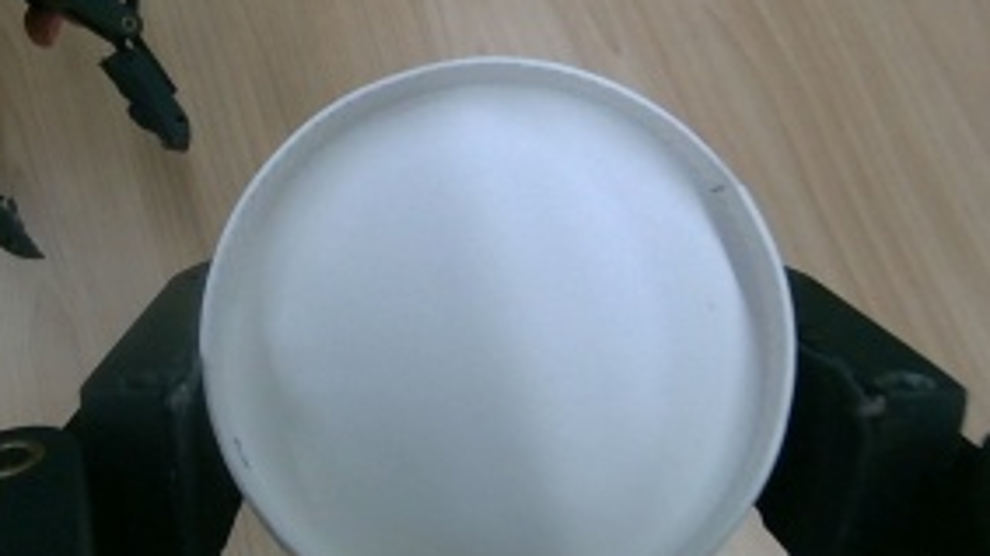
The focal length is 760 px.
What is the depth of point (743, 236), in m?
0.079
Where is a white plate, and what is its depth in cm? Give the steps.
Position in the image: (498, 319)
Edges: (204, 349), (792, 349)
Size in pixels = 792 - 204 = 588 px
Real size ≈ 5.9 cm
Distance from the camera = focal length × real size / size in pixels = 760 × 5.9 / 588 = 7.6 cm
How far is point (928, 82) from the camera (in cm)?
33.9
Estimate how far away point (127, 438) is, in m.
0.070
